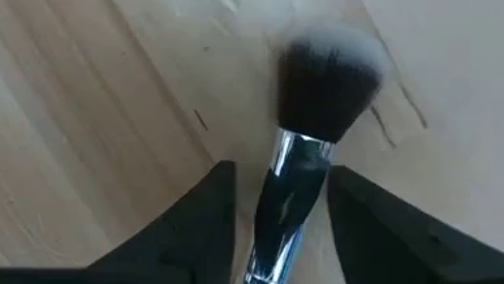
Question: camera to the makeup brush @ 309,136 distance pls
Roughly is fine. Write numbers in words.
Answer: Four inches

